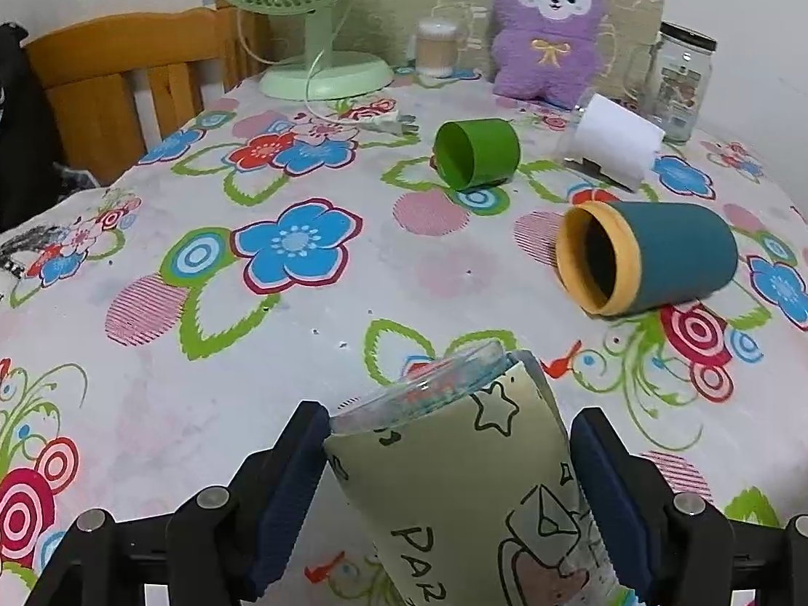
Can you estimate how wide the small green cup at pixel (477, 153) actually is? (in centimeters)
That'd be about 7.0 cm.

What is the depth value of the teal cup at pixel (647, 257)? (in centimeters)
It's 21.2 cm away.

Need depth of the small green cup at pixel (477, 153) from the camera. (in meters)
0.301 m, roughly.

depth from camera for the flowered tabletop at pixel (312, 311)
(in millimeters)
The flowered tabletop at pixel (312, 311) sits about 232 mm away.

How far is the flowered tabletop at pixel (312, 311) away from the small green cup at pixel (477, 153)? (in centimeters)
It's about 15.8 cm.

